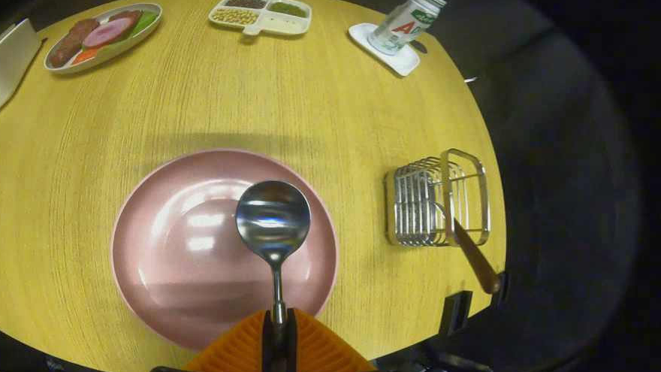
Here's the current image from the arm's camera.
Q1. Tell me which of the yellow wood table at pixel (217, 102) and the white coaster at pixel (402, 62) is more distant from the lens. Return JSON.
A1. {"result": "white coaster"}

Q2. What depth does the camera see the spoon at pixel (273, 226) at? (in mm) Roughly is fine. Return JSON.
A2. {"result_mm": 129}

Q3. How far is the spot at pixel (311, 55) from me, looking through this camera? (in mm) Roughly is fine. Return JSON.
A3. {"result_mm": 321}

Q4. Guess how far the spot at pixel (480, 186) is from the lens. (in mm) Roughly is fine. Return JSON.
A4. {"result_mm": 240}

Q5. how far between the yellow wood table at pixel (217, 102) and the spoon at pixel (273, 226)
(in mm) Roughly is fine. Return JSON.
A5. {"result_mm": 197}

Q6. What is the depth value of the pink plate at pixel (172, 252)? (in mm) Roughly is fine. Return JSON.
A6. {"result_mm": 175}

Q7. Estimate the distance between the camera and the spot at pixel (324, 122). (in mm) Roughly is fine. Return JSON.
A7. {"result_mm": 292}

